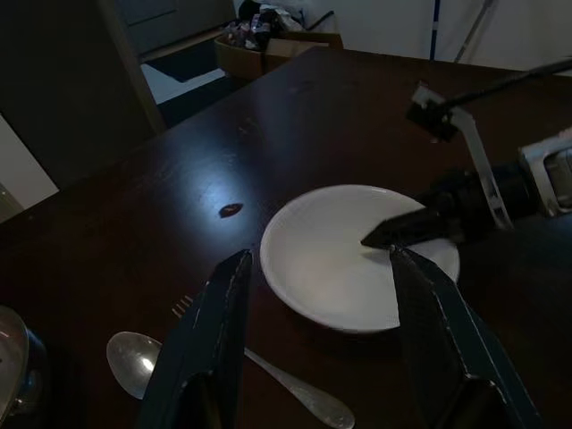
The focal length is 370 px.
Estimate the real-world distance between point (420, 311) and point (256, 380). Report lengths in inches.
approx 9.2 in
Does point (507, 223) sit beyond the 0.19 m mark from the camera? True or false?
True
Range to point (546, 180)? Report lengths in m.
Around 0.264 m.
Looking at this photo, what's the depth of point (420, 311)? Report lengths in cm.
Roughly 8.6 cm.
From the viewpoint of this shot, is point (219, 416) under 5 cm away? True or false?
False
